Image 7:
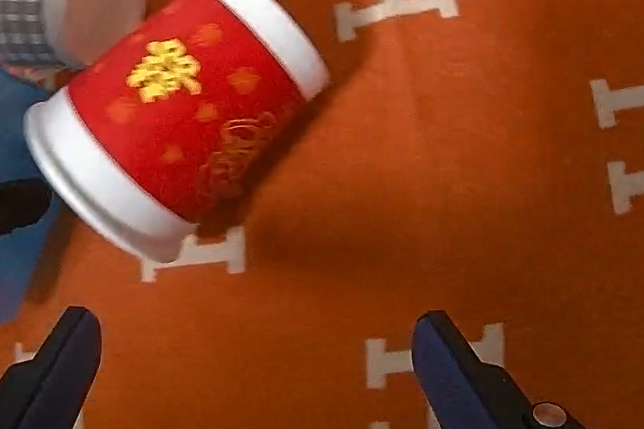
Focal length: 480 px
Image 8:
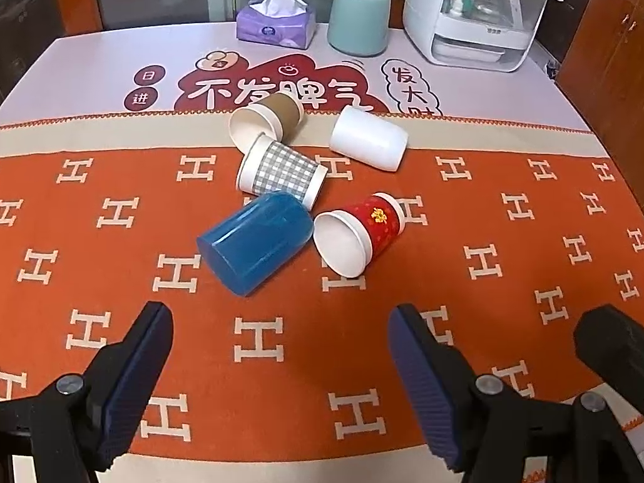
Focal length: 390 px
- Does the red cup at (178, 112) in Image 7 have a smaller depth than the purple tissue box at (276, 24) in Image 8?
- Yes
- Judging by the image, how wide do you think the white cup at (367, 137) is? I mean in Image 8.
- Roughly 6.5cm
